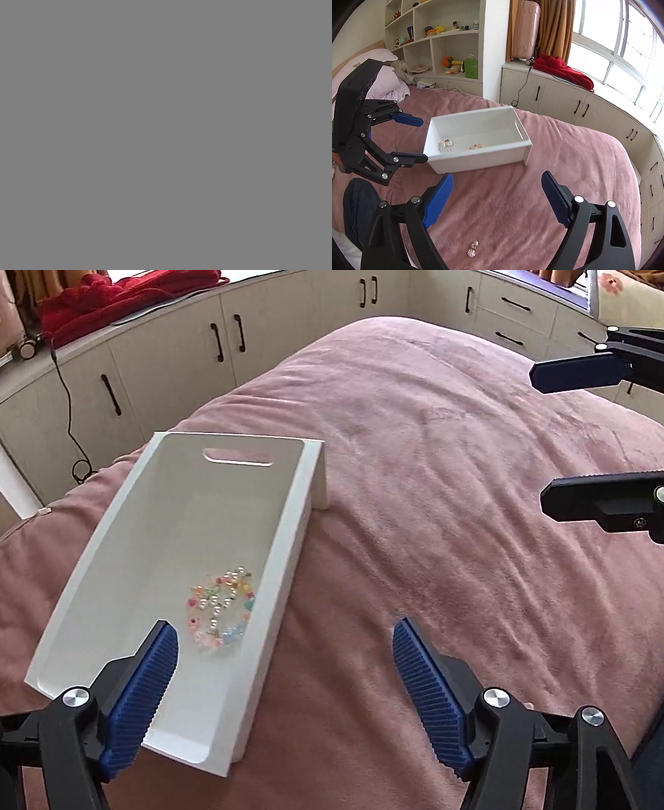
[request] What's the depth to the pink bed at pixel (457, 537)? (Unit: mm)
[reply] 387 millimetres
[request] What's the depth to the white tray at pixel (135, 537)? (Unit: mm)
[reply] 324 millimetres
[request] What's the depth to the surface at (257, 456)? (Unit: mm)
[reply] 386 millimetres
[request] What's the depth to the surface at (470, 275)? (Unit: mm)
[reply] 1191 millimetres
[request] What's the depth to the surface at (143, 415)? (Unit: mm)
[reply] 877 millimetres
